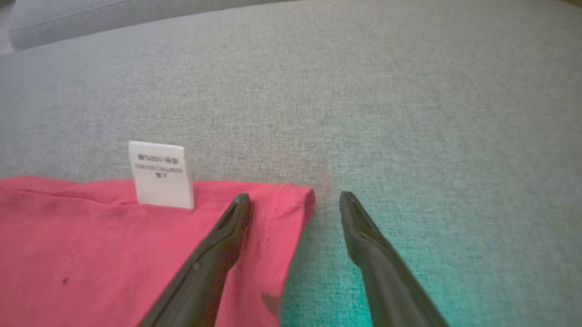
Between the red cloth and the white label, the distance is 0.05 metres.
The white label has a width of 0.03 metres.
